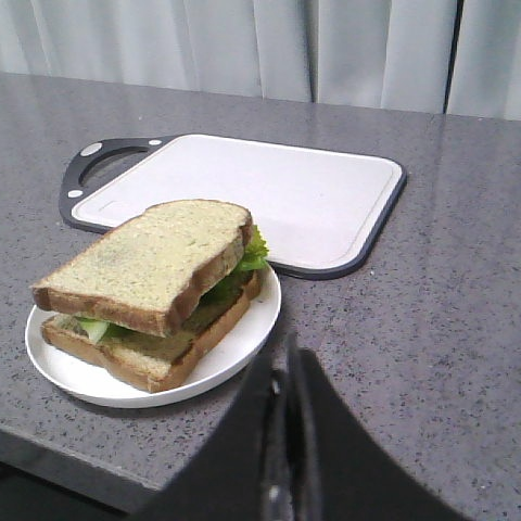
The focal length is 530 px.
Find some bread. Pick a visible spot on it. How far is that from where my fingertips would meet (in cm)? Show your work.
Where the fingertips would meet: pixel (288, 394), depth: about 11.7 cm
Bread: pixel (187, 243), depth: about 37.8 cm
Forward = object depth - fingertip depth = 37.8 - 11.7 = 26.1 cm
Right of the fingertips: about -6.5 cm
Down from the fingertips: about -3.5 cm
Total distance = sqrt(forward^2 + right^2 + down^2) = sqrt(26.1^2 + (-6.5)^2 + (-3.5)^2) = 27.1 cm
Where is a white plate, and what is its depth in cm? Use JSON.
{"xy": [80, 379], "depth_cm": 35.8}
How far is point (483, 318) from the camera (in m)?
0.398
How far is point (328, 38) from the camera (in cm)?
75.8
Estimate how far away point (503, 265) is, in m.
0.450
